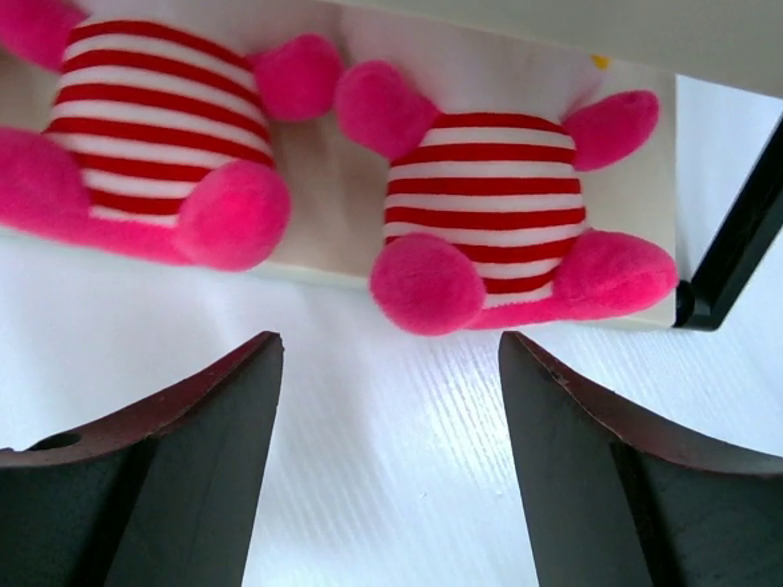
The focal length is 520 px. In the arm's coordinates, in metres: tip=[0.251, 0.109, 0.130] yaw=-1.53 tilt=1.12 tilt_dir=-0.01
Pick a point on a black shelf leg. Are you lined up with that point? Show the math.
Black shelf leg: pixel (750, 227)
Going straight down, the gripper lands at: (371, 367)
Gap right in the picture ~ 0.180 m
Gap up in the picture ~ 0.064 m
Picture right, in the arm's axes = (cos(yaw), sin(yaw)) = (cos(-1.53), sin(-1.53)) = (0.041, -0.999)
Picture up, in the arm's axes = (-sin(yaw), cos(yaw)) = (0.999, 0.041)
Move = gap right * picture right + gap up * picture up = 0.180 * (0.041, -0.999) + 0.064 * (0.999, 0.041) = (0.071, -0.177) m
Goal = tip + move = (0.251, 0.109) + (0.071, -0.177) = (0.322, -0.068) m
Length of the move = sqrt(0.071**2 + (-0.177)**2) = 0.191 m
Lined up (within 0.02 m)? 0.191 >= 0.02, so no
